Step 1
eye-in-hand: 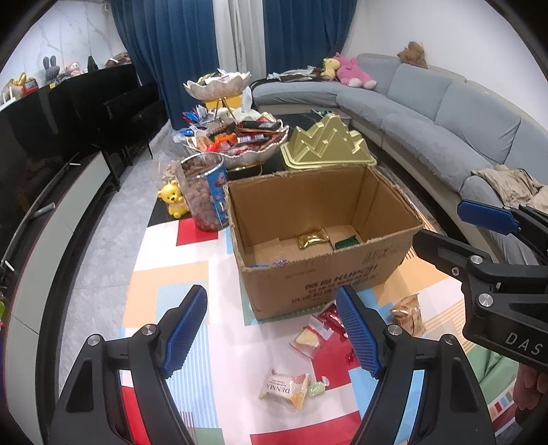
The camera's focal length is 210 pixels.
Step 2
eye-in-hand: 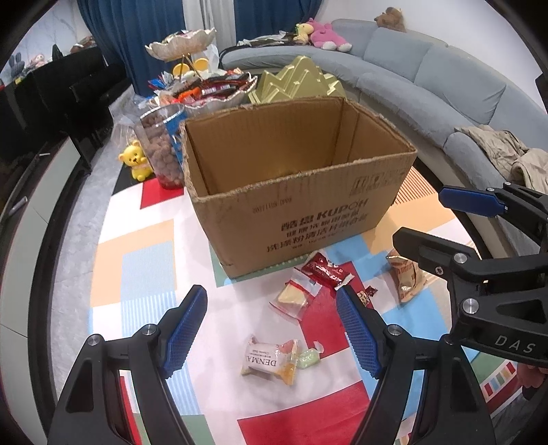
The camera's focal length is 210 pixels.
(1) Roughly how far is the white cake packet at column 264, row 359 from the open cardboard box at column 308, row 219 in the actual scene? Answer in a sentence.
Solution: Going straight from the white cake packet at column 264, row 359 to the open cardboard box at column 308, row 219 covers 14.8 centimetres.
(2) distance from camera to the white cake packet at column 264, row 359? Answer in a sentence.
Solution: Along the camera's viewing axis, the white cake packet at column 264, row 359 is 18.3 centimetres out.
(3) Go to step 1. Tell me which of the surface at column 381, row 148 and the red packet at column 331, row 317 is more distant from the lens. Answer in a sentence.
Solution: In terms of distance to the camera, between the surface at column 381, row 148 and the red packet at column 331, row 317 the larger belongs to the surface at column 381, row 148.
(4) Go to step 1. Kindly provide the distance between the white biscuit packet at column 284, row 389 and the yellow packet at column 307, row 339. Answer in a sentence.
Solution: The white biscuit packet at column 284, row 389 and the yellow packet at column 307, row 339 sit about 8.2 centimetres from each other.
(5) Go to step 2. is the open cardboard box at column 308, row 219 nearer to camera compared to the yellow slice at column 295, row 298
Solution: Yes.
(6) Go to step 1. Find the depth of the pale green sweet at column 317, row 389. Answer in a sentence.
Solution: The camera depth at the pale green sweet at column 317, row 389 is 21.9 centimetres.
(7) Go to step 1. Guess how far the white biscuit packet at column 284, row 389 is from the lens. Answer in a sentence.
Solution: The white biscuit packet at column 284, row 389 lies at roughly 20.6 centimetres from the camera.
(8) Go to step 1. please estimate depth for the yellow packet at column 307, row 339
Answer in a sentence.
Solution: The yellow packet at column 307, row 339 lies at roughly 26.9 centimetres from the camera.
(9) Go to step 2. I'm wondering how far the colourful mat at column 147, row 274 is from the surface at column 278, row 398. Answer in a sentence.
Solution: The segment joining the surface at column 278, row 398 and the colourful mat at column 147, row 274 has a length of 24.6 centimetres.
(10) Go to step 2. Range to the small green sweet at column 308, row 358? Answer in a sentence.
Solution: From the lens, the small green sweet at column 308, row 358 is about 20.0 centimetres away.
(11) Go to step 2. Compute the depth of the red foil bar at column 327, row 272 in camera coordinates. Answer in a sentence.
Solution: The range from the camera to the red foil bar at column 327, row 272 is 24.9 centimetres.
